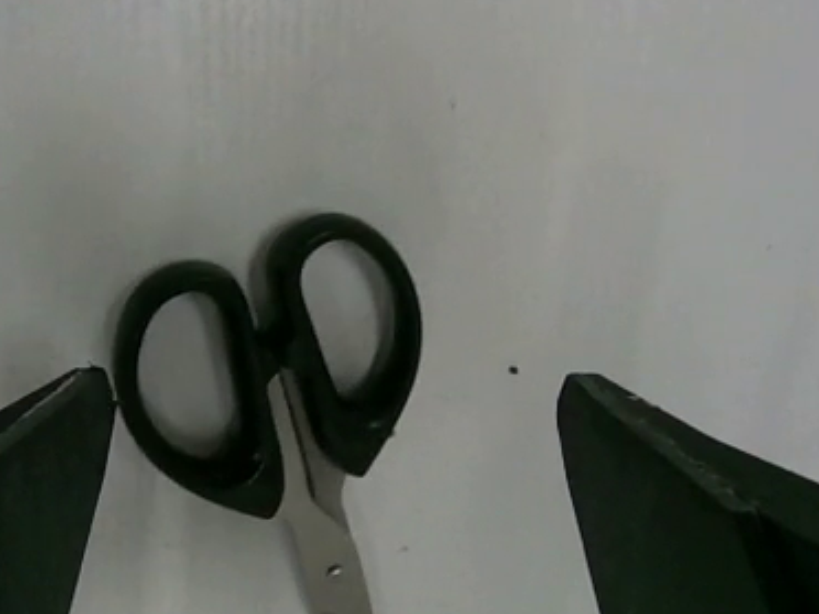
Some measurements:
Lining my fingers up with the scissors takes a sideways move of 0.6 centimeters to the left.
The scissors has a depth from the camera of 18.7 centimeters.
